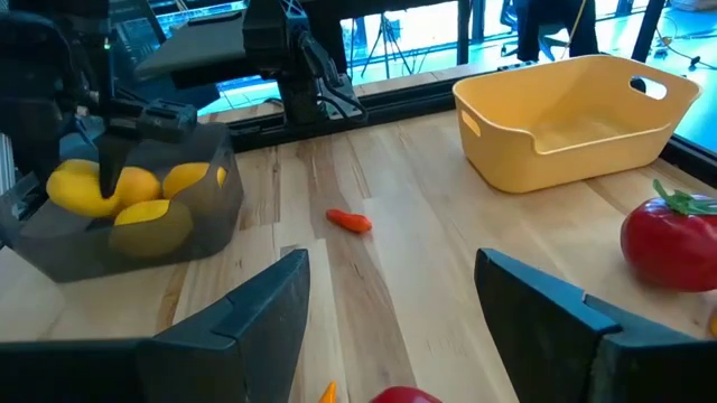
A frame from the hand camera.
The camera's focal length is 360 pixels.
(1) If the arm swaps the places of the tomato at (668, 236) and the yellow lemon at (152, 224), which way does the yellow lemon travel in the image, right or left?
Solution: Right
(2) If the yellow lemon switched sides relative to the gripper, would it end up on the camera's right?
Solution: Yes
